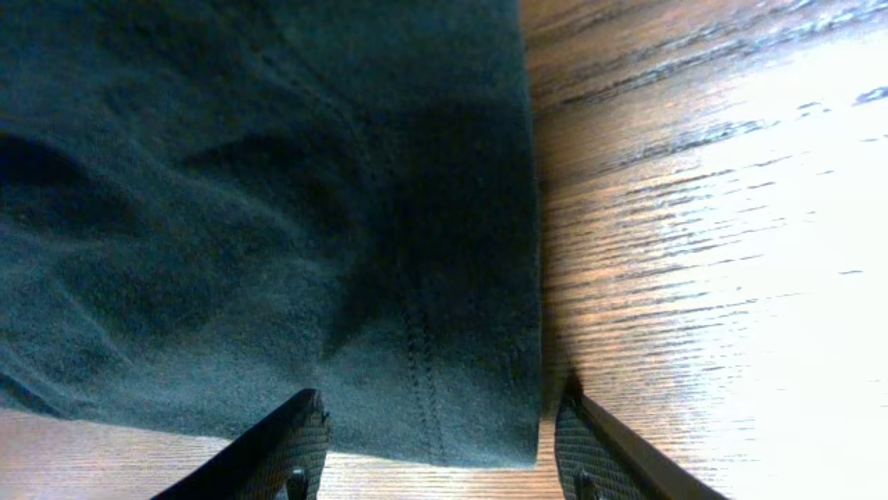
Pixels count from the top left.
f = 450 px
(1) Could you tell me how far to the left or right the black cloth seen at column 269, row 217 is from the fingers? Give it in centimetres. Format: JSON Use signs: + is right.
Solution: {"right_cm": -2.9}
